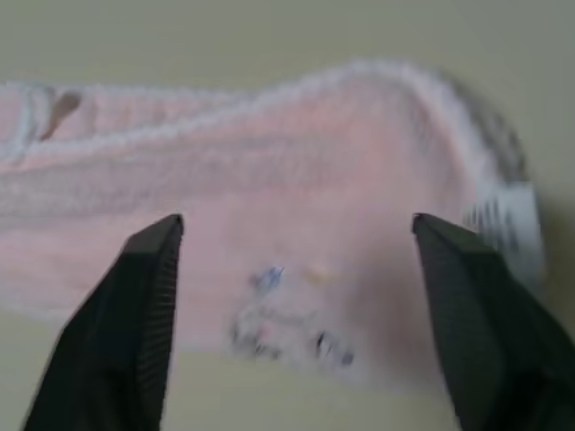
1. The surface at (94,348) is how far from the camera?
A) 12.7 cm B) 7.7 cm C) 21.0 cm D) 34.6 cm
B) 7.7 cm
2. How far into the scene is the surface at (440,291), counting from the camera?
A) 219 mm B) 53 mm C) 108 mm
C) 108 mm
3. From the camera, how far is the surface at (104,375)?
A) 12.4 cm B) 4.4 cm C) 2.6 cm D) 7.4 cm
D) 7.4 cm
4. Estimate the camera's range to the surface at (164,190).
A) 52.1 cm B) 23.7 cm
B) 23.7 cm
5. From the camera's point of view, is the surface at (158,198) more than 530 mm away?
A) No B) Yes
A) No
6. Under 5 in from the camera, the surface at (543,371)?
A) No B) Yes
B) Yes
